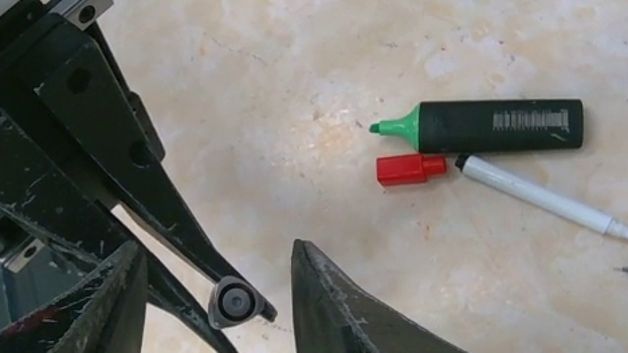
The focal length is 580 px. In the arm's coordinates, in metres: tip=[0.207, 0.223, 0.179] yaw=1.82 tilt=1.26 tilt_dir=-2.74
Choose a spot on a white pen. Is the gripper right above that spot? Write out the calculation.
White pen: pixel (474, 168)
Spot straight below the gripper: (367, 320)
Gap right in the picture ≈ 0.060 m
Gap up in the picture ≈ 0.068 m
Picture right, in the arm's axes = (cos(yaw), sin(yaw)) = (cos(1.82), sin(1.82)) = (-0.247, 0.969)
Picture up, in the arm's axes = (-sin(yaw), cos(yaw)) = (-0.969, -0.247)
Move = gap right × picture right + gap up × picture up = 0.060 × (-0.247, 0.969) + 0.068 × (-0.969, -0.247) = (-0.081, 0.041) m
Target = tip + move = (0.207, 0.223) + (-0.081, 0.041) = (0.126, 0.264) m
Distance to move = √((-0.081)² + 0.041²) = 0.091 m
Lined up (within 0.02 m)? 0.091 ≥ 0.02, so no
